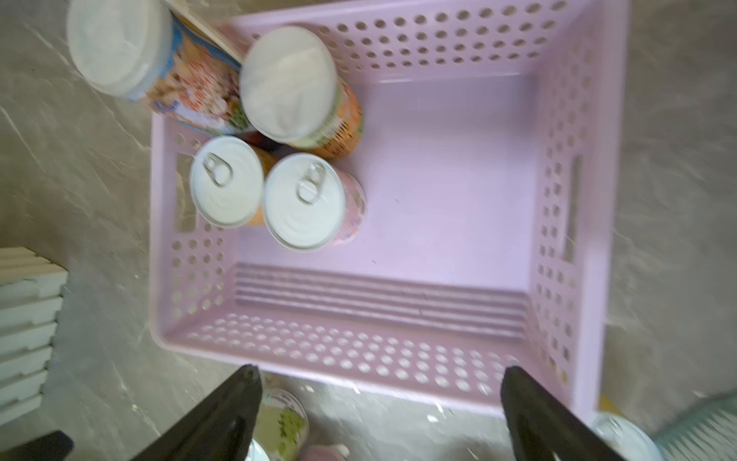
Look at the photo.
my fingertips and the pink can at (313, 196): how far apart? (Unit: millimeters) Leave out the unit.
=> 152
